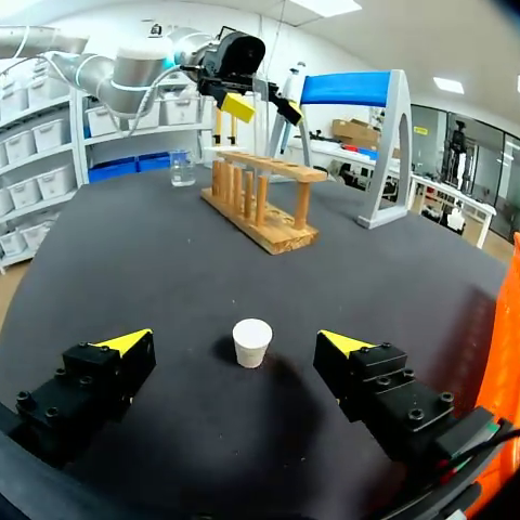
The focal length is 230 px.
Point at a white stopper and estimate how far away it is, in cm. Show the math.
Pixel: (251, 342)
Opposite edges: (234, 343), (269, 343)
Apparent size = 269 - 234 = 35 px
Real size ≈ 1.8 cm
Depth = focal length · real size / apparent size = 230 · 1.8 / 35 = 11.8 cm
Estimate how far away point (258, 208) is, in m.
0.260
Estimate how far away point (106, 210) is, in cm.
37.7
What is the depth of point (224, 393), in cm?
11.1
